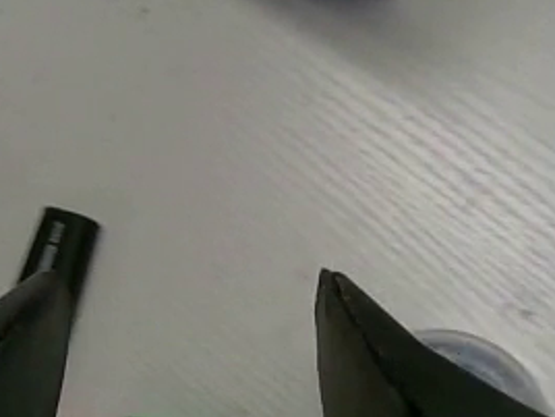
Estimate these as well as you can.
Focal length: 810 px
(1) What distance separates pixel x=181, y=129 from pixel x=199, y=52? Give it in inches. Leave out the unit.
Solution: 1.3
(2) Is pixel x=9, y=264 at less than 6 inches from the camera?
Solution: no
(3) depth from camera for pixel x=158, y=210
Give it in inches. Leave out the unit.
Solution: 12.3
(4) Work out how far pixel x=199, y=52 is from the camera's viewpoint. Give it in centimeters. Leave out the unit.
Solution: 32.1
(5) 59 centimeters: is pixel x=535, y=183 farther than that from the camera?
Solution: no
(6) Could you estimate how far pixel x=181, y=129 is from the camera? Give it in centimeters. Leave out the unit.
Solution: 31.6
